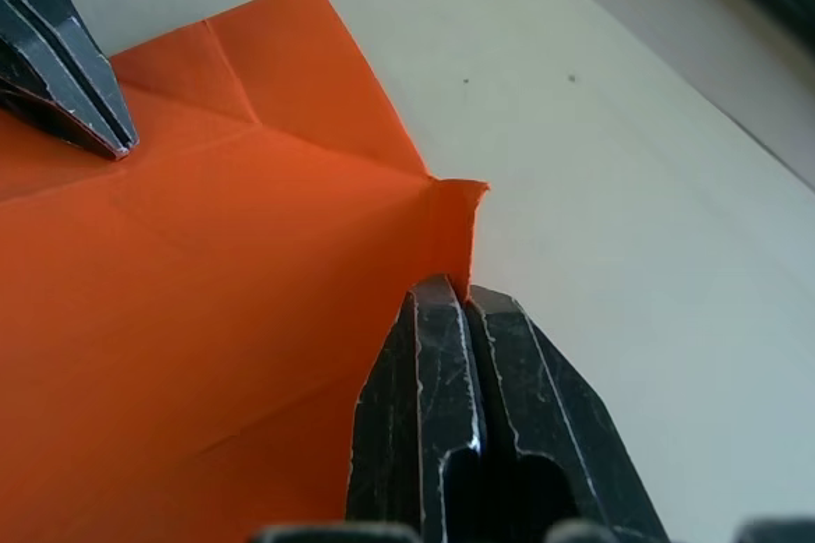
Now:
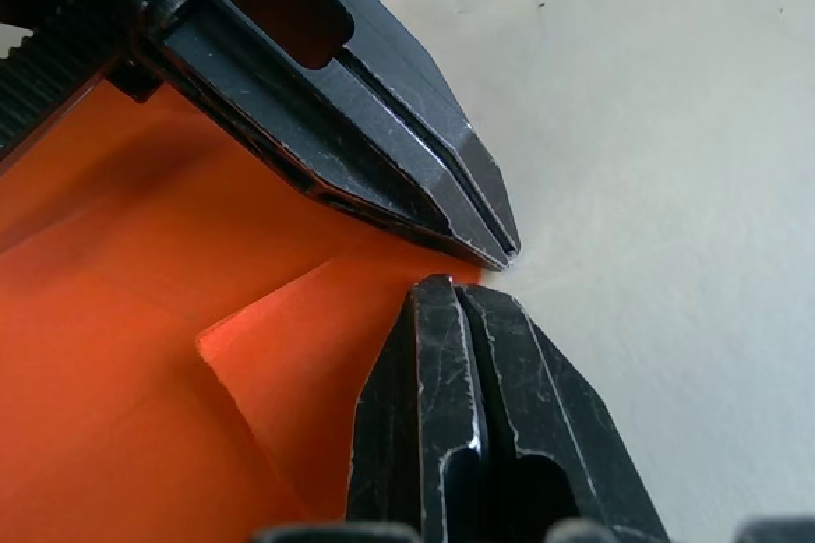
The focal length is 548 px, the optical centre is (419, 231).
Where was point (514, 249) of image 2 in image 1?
moved
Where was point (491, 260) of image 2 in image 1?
moved
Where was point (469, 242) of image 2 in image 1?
moved
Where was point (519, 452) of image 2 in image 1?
on the gripper
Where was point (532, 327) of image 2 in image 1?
on the gripper
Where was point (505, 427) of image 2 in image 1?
on the gripper
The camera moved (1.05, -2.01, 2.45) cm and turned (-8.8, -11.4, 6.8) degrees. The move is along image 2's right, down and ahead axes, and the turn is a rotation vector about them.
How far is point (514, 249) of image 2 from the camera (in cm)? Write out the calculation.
Same point in image 1: it moved, so can't triangulate
Depth ≈ 10.9 cm
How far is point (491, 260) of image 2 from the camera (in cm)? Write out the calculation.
Same point in image 1: it moved, so can't triangulate
Depth ≈ 10.6 cm
